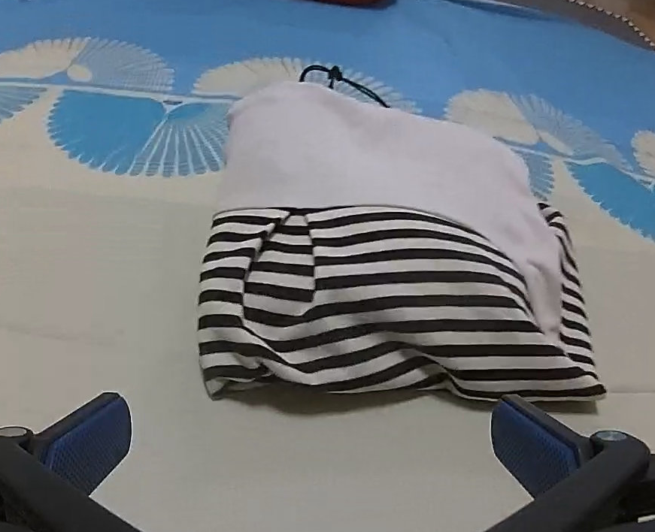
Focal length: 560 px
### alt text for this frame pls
Gripper facing a folded striped piece of clothing on a cloth with blue fan-like patterns.

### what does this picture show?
A folded garment, part plain and part black-and-white striped, lies on a pale and blue patterned cloth in front of an open gripper.

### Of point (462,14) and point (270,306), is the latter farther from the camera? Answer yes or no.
no

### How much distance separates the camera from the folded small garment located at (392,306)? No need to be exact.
33 centimetres

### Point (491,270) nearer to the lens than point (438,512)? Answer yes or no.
no

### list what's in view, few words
folded striped garment, dark cord, patterned bedsheet or cloth, two gripper fingers

